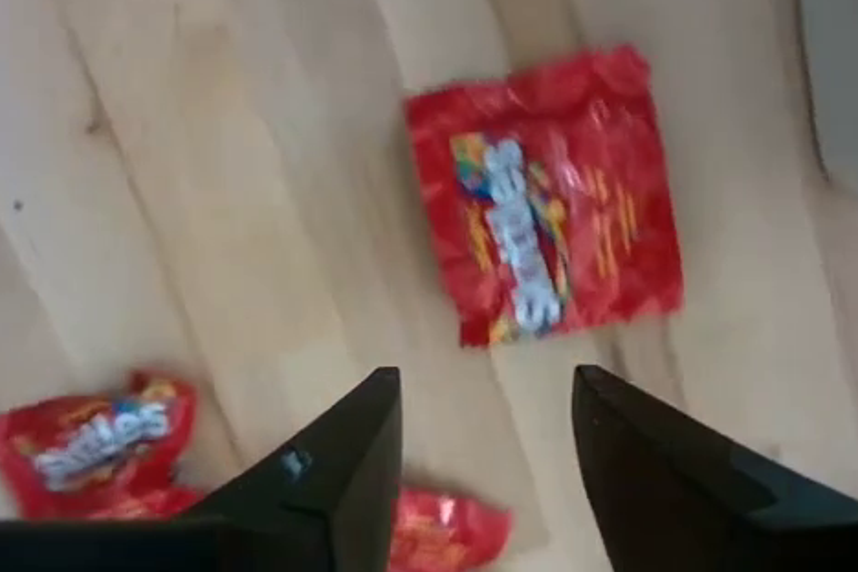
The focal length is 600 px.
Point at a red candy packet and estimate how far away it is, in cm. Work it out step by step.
Pixel: (536, 143)
Opposite edges: (523, 74), (572, 328)
Size in pixels = √((572 − 523)² + (328 − 74)²) = 259 px
True size ≈ 7.9 cm
Distance = focal length × true size ÷ size in pixels = 600 × 7.9 ÷ 259 = 18.3 cm
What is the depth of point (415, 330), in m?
0.20
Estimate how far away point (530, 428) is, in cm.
20.7
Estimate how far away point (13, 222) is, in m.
0.19
